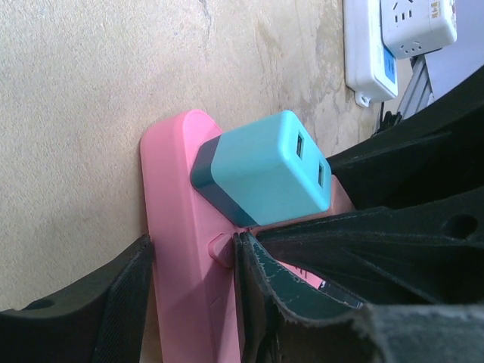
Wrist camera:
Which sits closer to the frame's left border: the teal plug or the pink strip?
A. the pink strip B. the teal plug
A
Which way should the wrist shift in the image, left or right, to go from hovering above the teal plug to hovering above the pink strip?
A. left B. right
A
